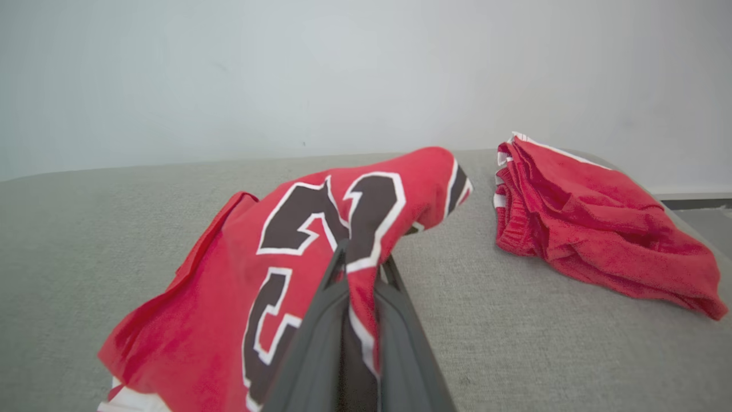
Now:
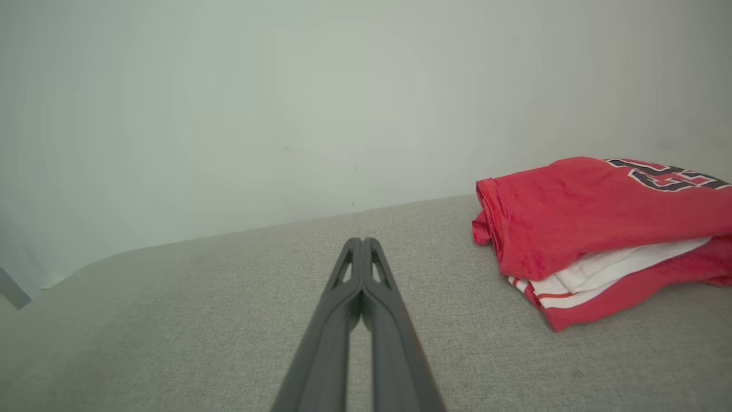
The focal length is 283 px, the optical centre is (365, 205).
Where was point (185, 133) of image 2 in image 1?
[98, 35]
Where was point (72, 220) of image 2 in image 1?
out of view
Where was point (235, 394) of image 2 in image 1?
[102, 371]
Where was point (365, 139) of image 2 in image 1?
[319, 70]
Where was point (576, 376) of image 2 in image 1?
[466, 384]
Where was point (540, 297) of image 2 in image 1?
moved
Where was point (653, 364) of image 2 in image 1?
[548, 379]
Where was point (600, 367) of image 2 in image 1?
[493, 376]
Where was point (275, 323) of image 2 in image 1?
[163, 290]
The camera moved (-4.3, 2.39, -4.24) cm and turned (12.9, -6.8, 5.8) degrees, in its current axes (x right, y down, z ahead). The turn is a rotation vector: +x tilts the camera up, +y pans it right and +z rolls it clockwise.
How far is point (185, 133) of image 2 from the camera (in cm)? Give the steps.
In image 1: (98, 35)
Lens distortion: too large to triangulate
Depth ≈ 68.6 cm
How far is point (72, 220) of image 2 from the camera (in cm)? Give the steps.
In image 1: out of view, so can't triangulate
Depth ≈ 85.0 cm
